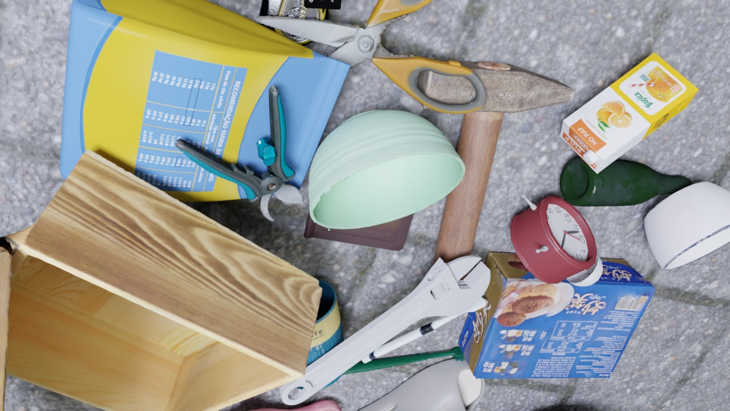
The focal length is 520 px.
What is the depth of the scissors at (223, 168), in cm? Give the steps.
Edge pixels: (176, 142), (302, 201)
True span across the line of sight ≈ 11.9 cm
Span in the image = √((302 - 176)² + (201 - 142)²) = 139 px
Depth = focal length · true span / span in the image = 520 · 11.9 / 139 = 44.5 cm
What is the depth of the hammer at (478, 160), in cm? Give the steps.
Edge pixels: (553, 79), (436, 257)
True span across the line of sight ≈ 24.0 cm
Span in the image = √((553 - 436)² + (257 - 79)²) = 213 px
Depth = focal length · true span / span in the image = 520 · 24.0 / 213 = 58.6 cm
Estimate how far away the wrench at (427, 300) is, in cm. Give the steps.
Edge pixels: (280, 390), (489, 280)
True span across the line of sight ≈ 26.8 cm
Span in the image = √((489 - 280)² + (390 - 280)²) = 236 px
Depth = focal length · true span / span in the image = 520 · 26.8 / 236 = 59.1 cm
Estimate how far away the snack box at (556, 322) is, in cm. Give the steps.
Edge pixels: (468, 314), (637, 324)
True span across the line of sight ≈ 22.0 cm
Span in the image = √((637 - 468)² + (324 - 314)²) = 169 px
Depth = focal length · true span / span in the image = 520 · 22.0 / 169 = 67.7 cm
